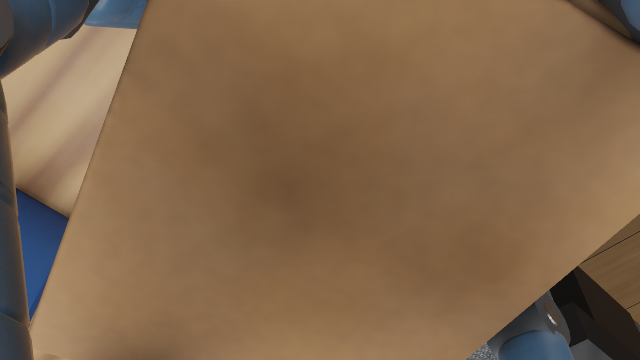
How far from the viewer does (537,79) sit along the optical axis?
0.372ft

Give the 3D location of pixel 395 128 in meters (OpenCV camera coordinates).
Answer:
(0.016, -0.011, 0.121)

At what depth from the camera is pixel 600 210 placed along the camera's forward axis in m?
0.134

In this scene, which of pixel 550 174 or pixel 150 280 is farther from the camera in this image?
pixel 150 280

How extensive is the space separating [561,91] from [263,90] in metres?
0.059

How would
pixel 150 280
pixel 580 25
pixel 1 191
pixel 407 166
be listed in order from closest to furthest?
1. pixel 1 191
2. pixel 580 25
3. pixel 407 166
4. pixel 150 280

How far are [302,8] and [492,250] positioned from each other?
0.252 ft

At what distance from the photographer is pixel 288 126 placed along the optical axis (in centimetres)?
12.1

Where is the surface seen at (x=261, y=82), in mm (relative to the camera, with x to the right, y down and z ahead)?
(-12, -19, 115)

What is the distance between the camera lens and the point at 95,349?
0.562 feet

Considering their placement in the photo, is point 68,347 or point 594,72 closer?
point 594,72

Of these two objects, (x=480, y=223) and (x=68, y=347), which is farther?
(x=68, y=347)

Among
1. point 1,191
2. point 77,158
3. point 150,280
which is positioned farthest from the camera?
point 77,158

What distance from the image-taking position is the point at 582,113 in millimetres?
118

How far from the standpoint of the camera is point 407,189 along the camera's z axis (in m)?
0.131

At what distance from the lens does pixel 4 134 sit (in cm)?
7.5

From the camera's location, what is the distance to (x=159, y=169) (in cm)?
12.9

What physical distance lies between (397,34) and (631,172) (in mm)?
63

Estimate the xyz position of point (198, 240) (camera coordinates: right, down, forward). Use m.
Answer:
(-0.030, 0.015, 0.143)

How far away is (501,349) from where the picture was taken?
17.6cm

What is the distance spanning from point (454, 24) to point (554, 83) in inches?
0.97

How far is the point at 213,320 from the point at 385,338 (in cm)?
4.9

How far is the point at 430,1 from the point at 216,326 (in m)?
0.107
